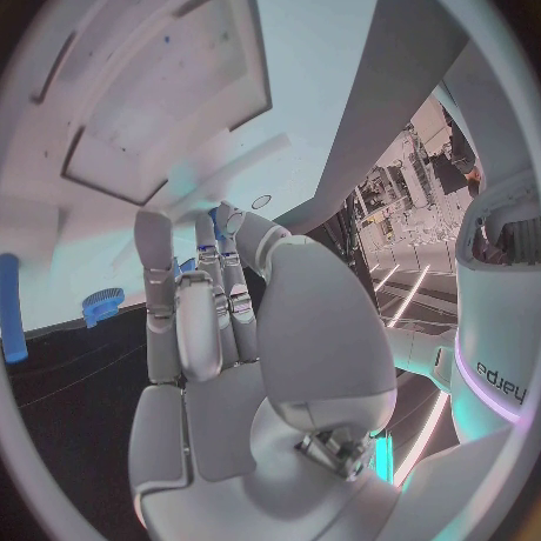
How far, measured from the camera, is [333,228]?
2.279 feet

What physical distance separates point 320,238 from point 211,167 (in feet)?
2.12

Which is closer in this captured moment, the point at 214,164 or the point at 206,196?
the point at 214,164

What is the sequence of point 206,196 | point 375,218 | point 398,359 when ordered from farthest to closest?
point 375,218 → point 398,359 → point 206,196

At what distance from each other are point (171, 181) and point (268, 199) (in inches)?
4.33

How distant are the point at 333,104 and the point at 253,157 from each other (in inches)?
2.48

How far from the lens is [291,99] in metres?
0.07

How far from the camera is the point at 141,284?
190 mm

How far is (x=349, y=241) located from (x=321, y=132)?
2.043ft

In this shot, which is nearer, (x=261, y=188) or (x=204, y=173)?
(x=204, y=173)

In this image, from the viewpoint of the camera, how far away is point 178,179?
0.244 feet

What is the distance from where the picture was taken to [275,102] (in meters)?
0.07

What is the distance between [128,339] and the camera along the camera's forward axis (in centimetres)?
56.5

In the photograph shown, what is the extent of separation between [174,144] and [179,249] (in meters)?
0.13

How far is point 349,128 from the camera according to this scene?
0.368ft

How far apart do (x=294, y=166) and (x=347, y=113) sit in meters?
0.06

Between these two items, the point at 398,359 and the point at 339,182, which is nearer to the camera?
the point at 339,182

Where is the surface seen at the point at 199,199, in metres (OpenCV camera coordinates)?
(-0.051, -0.041, 0.103)

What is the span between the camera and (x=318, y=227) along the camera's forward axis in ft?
2.21

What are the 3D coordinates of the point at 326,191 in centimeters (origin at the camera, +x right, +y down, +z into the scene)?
(9.9, -11.2, 25.8)

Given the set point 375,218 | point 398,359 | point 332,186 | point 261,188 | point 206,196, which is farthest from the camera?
point 375,218

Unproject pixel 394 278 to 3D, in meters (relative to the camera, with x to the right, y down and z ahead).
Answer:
(3.544, 0.187, 3.726)

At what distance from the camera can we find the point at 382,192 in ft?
8.19
